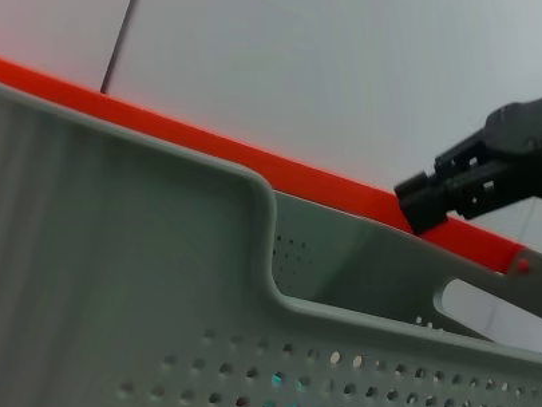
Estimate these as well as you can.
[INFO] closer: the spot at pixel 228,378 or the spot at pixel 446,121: the spot at pixel 228,378
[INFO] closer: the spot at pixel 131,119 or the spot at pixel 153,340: the spot at pixel 153,340
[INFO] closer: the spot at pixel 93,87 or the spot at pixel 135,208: the spot at pixel 135,208
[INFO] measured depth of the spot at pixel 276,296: 263 millimeters
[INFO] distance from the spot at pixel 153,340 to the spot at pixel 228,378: 31 millimeters
